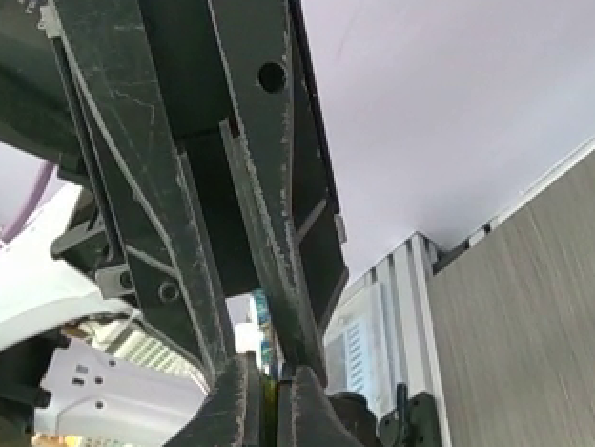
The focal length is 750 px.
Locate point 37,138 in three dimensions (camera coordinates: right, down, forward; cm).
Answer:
(-11.0, -3.5, 31.7)

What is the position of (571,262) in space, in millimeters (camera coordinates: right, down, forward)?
(231, 34, 631)

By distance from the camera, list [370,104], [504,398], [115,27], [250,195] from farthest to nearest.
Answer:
1. [370,104]
2. [504,398]
3. [115,27]
4. [250,195]

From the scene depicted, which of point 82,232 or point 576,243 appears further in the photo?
point 576,243

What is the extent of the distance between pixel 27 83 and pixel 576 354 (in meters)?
0.459

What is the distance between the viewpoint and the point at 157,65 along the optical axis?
7.89 inches

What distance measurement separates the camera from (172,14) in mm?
204

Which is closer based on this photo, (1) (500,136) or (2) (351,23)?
(2) (351,23)

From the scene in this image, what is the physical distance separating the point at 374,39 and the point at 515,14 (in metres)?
0.125

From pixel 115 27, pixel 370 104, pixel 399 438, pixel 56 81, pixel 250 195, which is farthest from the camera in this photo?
pixel 370 104

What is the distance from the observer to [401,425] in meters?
0.690

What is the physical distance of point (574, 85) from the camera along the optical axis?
71.8 cm

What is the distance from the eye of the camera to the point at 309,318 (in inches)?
6.44

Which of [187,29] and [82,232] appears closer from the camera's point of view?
[187,29]

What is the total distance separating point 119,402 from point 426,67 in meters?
0.413

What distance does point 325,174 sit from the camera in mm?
229

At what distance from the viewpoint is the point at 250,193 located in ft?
0.589

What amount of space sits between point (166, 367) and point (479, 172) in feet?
1.339

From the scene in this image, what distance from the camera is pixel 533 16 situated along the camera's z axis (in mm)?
676

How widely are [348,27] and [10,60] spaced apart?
44.8cm

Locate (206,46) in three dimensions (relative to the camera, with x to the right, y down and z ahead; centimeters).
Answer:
(-2.4, -4.7, 20.4)

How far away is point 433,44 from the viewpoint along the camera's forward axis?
69.8cm

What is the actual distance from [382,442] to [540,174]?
32.0 cm
